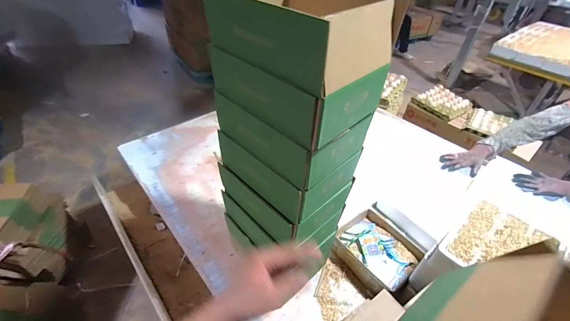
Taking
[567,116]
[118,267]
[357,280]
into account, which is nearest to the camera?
[357,280]

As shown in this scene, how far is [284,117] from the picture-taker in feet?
1.57

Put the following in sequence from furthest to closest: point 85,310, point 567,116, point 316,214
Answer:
point 85,310
point 567,116
point 316,214

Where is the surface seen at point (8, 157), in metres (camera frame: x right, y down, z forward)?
(-2.077, -0.021, 2.041)

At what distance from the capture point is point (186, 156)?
3.806 ft

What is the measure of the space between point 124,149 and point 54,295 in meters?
0.76

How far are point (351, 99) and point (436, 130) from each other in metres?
1.56

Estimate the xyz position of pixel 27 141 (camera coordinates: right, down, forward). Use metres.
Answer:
(-2.005, -0.150, 2.116)

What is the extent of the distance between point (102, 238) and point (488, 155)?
2.08 m

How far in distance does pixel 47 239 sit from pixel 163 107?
1.37m

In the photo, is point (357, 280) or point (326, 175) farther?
point (357, 280)

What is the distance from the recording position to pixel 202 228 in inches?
36.31

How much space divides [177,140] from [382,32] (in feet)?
3.42

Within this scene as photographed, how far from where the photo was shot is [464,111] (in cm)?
172.4

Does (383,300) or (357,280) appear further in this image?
(357,280)

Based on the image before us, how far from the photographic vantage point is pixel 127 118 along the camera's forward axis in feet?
7.33

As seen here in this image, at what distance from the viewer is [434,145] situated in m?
1.14

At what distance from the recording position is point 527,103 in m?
2.17

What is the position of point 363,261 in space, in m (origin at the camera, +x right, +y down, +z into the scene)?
(0.229, 0.293, 0.790)

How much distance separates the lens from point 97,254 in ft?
5.24

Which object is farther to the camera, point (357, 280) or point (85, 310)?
point (85, 310)

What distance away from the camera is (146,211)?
113.7cm

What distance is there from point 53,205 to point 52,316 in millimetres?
479
